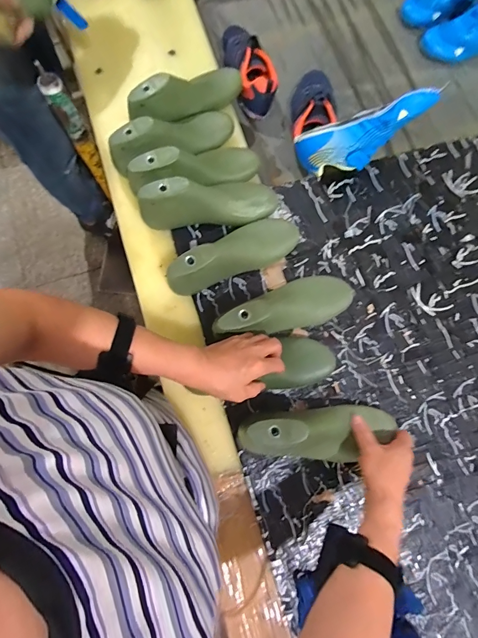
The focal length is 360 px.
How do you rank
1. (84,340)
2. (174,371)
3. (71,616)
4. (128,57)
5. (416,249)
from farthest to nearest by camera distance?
(128,57) > (416,249) > (174,371) > (84,340) > (71,616)

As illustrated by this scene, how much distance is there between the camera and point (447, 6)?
0.762 meters

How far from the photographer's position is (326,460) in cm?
52.3

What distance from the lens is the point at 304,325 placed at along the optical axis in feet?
1.821

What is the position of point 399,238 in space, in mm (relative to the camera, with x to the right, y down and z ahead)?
(277, -138, 614)

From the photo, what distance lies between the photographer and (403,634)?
18.00 inches

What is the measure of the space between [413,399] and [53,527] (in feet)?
1.718

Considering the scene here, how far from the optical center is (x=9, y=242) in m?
1.330

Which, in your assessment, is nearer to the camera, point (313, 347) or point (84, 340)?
point (84, 340)

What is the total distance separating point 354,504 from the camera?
520 mm

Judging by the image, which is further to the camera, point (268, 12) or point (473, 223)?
point (268, 12)

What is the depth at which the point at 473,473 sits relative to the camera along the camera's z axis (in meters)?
0.529

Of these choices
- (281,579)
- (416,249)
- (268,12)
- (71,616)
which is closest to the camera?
(71,616)

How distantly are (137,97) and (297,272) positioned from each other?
387 mm

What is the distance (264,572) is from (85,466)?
421 millimetres

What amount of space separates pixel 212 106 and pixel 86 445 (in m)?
0.637

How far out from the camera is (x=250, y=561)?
1.680ft

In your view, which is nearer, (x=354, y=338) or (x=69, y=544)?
(x=69, y=544)

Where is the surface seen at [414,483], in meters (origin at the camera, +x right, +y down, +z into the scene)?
(0.260, 0.242, 0.526)

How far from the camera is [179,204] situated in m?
0.551

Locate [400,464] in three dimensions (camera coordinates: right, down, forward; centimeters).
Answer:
(20.1, 18.2, 44.5)

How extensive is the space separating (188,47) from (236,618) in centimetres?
106.7

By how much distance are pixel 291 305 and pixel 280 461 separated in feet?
0.754
